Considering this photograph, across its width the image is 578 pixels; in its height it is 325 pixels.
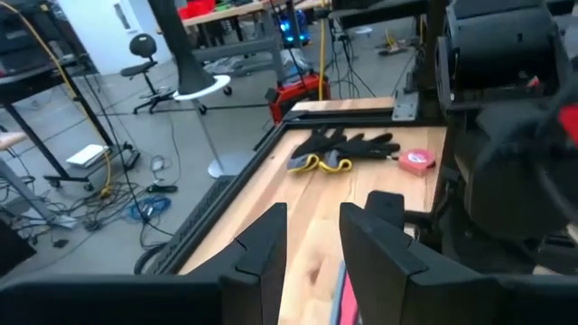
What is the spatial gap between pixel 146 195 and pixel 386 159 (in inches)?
90.99

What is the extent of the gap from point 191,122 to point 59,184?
152.4 cm

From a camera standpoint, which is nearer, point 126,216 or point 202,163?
point 126,216

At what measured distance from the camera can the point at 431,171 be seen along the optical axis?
548 millimetres

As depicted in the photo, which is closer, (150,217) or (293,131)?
(293,131)

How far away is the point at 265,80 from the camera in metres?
4.385

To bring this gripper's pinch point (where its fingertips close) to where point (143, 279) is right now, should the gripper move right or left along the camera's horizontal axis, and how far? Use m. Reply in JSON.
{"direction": "left", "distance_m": 0.028}

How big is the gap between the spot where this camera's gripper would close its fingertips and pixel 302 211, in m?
0.437

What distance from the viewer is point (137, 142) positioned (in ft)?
11.468

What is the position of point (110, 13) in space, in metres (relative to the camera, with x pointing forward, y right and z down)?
(5.047, -3.148, -2.655)

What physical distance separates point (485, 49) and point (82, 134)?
14.648ft

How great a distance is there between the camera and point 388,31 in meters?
5.077

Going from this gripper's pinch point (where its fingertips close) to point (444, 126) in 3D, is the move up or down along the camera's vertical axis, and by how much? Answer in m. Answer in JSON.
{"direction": "up", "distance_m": 0.107}

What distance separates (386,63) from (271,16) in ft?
5.793

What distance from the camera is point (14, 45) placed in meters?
2.241

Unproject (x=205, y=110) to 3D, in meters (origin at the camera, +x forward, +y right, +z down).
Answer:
(3.936, -1.155, -0.738)

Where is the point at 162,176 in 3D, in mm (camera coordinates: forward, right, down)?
(2654, -1174, 101)

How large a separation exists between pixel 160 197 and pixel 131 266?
2.195ft

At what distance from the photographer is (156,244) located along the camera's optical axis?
6.169ft

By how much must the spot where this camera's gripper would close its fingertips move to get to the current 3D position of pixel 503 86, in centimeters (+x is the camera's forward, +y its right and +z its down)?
(8.7, 13.4, -7.3)

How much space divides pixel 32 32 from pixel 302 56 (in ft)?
7.761

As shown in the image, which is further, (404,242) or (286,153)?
(286,153)

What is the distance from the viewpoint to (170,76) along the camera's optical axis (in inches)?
205.61

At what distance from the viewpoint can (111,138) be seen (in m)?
3.441

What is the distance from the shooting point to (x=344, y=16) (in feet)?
3.569

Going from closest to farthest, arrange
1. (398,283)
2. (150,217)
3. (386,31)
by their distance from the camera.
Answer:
1. (398,283)
2. (150,217)
3. (386,31)

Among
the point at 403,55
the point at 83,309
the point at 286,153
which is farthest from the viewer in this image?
the point at 403,55
